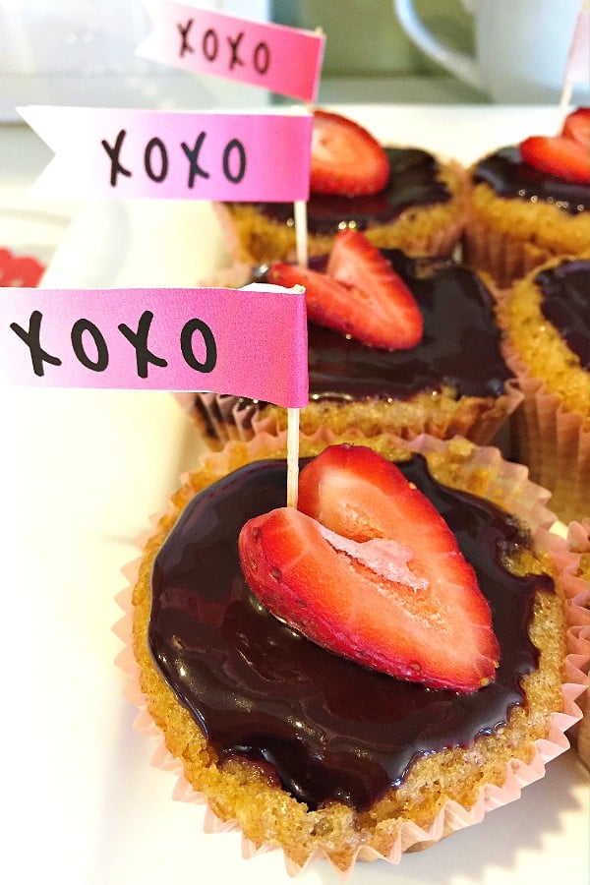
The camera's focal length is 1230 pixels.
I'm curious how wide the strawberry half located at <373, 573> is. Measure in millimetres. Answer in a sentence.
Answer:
It's about 27 millimeters across.
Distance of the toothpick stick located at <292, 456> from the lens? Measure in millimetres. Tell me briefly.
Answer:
Around 186 millimeters.
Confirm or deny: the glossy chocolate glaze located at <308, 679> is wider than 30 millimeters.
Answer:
Yes.
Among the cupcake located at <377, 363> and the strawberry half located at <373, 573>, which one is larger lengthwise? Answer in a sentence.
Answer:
The cupcake is bigger.
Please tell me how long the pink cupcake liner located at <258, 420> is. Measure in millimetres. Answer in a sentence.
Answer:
My estimate is 61 millimeters.
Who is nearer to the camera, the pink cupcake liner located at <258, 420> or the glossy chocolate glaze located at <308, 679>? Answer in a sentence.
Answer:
It looks like the glossy chocolate glaze is nearer.
